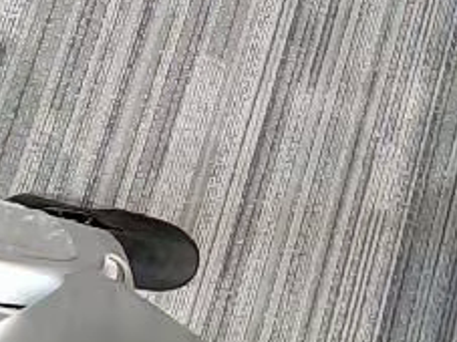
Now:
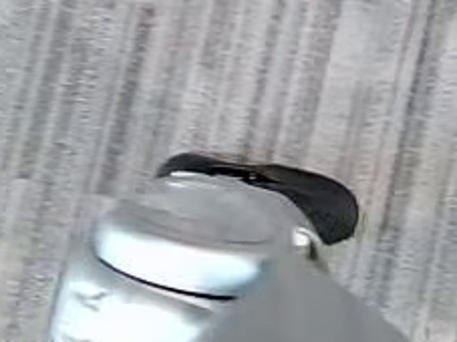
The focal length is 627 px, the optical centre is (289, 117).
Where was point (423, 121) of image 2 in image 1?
[268, 175]
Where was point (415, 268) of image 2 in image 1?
[249, 316]
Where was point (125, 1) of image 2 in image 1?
out of view
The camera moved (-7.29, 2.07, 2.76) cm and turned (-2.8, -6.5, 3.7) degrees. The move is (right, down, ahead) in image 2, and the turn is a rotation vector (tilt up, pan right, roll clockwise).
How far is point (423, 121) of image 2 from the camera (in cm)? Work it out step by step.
Match in image 1: (268, 175)
Lens distortion: small
With the camera's turn undone = (268, 175) rotated by (2.8, 6.5, -3.7) degrees = (342, 143)
Shift in x = 342 - 423 = -81 px
Pixels from centre = 342 - 289 = 53 px
Depth = (focal length · move right - pixels from centre · move ahead) / shift = (627 · (-7.29) - 53 · 2.76) / (-81) = (-4570.83 - 146.28) / (-81) = -4717.11 / (-81) = 58.2 cm
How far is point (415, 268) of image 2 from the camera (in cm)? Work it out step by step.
Match in image 1: (249, 316)
Lens distortion: small
With the camera's turn undone = (249, 316) rotated by (2.8, 6.5, -3.7) degrees = (332, 283)
Shift in x = 332 - 415 = -83 px
Pixels from centre = 332 - 289 = 43 px
Depth = (focal length · move right - pixels from centre · move ahead) / shift = (627 · (-7.29) - 43 · 2.76) / (-83) = (-4570.83 - 118.68) / (-83) = -4689.51 / (-83) = 56.5 cm
